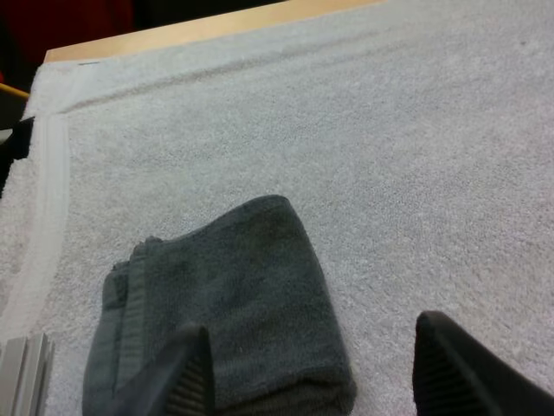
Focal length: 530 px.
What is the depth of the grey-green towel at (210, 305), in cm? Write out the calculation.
Actual span: about 14.1 cm
Endpoints: (103, 305), (331, 305)
Apparent span = 331 - 103 = 228 px
Depth = focal length * actual span / apparent span = 530 * 14.1 / 228 = 32.8 cm
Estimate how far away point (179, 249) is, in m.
0.35
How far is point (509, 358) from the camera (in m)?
0.29
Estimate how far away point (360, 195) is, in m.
0.40
